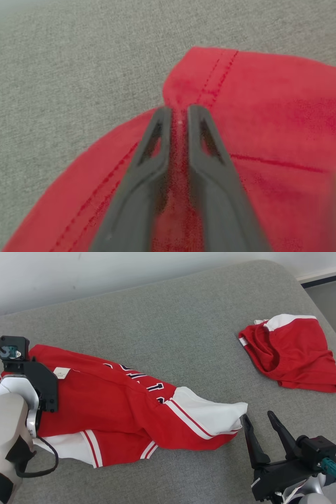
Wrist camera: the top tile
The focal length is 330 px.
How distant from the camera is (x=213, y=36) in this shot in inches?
6.31

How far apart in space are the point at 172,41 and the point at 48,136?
7.4 cm

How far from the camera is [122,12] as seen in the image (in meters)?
0.176

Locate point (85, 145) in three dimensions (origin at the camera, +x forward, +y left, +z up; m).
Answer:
(0.141, 0.035, -0.008)

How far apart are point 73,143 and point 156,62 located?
0.178 feet

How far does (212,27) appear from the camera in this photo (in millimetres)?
163

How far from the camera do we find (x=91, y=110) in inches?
5.86

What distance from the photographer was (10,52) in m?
0.172

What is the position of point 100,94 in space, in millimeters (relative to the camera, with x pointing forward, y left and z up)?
(152, 32, 15)

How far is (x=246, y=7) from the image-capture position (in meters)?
0.168

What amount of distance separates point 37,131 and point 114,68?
0.046 meters

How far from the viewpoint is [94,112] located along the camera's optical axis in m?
0.148

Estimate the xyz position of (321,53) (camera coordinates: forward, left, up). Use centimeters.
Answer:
(14.9, -7.2, 3.4)

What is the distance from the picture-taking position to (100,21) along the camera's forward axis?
17.4cm

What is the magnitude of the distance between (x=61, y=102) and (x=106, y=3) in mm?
67

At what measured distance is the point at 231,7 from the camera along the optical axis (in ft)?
0.554
